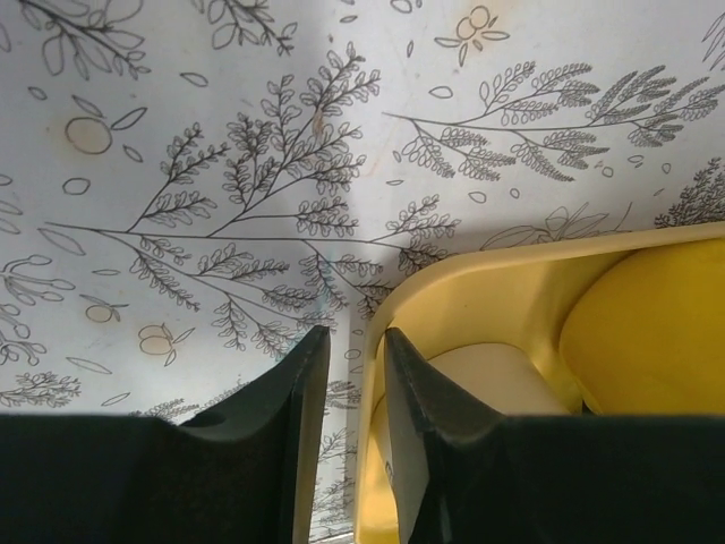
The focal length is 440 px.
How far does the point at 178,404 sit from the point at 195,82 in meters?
0.12

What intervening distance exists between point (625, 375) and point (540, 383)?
30 mm

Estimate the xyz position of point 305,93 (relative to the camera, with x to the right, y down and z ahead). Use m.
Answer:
(-0.015, -0.045, 0.107)

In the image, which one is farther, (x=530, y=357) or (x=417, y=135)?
(x=530, y=357)

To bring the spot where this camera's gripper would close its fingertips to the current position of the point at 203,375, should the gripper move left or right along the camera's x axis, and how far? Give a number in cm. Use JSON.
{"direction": "left", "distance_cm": 5.4}

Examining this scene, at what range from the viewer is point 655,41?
12.2 cm

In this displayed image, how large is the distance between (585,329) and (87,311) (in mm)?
173

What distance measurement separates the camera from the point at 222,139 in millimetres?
108

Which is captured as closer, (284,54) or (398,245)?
(284,54)

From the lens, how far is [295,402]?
8.4cm

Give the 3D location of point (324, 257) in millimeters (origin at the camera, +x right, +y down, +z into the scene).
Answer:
(-13, -6, 138)

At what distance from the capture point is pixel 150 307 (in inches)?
5.23

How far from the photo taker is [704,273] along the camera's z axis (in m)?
0.14

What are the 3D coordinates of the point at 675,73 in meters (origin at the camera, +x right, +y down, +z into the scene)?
(0.092, -0.061, 0.130)

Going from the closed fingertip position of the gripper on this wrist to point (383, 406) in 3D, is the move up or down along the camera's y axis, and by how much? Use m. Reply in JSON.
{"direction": "down", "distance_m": 0.035}

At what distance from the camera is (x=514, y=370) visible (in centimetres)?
17.0

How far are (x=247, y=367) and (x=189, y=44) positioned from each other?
0.346 feet

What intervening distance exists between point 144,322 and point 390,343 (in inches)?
3.01

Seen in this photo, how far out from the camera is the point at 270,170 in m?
0.12

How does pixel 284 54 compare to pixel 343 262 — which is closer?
pixel 284 54

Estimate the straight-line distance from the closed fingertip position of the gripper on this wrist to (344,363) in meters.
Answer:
0.03

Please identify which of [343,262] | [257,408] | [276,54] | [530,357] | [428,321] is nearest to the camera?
[257,408]

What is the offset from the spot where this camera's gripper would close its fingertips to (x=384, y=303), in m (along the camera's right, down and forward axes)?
(0.010, -0.010, 0.005)

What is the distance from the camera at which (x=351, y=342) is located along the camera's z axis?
0.545 feet

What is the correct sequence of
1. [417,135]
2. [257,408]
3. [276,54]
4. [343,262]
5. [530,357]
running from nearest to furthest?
[257,408], [276,54], [417,135], [343,262], [530,357]

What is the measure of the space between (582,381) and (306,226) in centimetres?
13.0

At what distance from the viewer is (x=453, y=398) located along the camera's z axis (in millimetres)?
85
